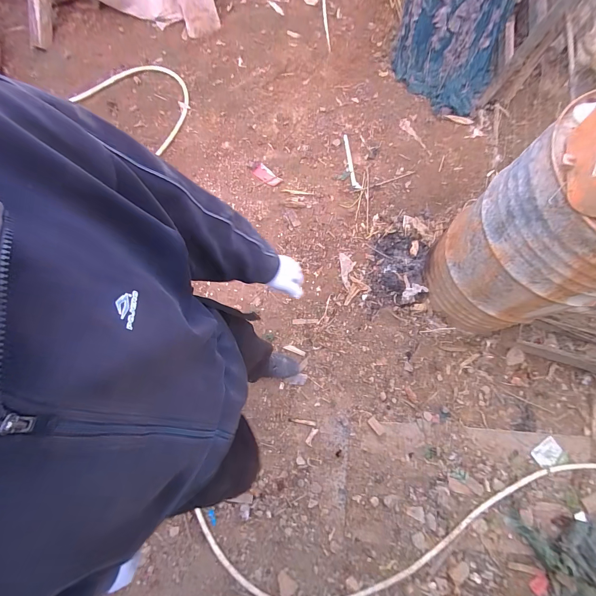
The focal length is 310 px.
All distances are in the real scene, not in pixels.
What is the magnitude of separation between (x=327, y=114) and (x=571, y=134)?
1135 millimetres

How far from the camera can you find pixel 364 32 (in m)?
1.692

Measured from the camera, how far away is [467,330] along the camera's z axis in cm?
145.0

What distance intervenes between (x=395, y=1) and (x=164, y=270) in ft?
6.762

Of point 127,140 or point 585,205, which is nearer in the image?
point 127,140

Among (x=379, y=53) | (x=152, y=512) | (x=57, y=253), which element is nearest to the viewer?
(x=57, y=253)

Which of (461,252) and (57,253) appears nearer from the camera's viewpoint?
(57,253)

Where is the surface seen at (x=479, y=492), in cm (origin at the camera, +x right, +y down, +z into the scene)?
(74.5, 80.0, 128.6)

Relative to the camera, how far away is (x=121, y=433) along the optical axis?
0.267m

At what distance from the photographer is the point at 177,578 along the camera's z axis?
47.36 inches

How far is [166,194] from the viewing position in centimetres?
39.8

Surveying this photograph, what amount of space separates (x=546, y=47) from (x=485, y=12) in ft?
1.060

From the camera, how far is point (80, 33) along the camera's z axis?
4.761ft

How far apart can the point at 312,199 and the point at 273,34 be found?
0.875 meters

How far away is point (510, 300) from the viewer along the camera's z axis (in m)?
1.076

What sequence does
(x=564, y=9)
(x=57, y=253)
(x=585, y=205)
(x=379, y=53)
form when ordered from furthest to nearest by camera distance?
(x=379, y=53) > (x=564, y=9) > (x=585, y=205) > (x=57, y=253)

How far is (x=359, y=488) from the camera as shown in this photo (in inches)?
51.42

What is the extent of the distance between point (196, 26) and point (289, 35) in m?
0.453

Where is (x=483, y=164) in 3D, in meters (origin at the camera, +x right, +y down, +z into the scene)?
(0.944, -0.677, 1.591)

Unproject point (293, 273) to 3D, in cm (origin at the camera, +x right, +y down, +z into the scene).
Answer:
(-1.0, -5.9, 75.6)

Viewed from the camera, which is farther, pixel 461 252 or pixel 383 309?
pixel 383 309

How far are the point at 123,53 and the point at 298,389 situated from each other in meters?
1.778

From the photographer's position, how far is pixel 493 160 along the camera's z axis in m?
1.588
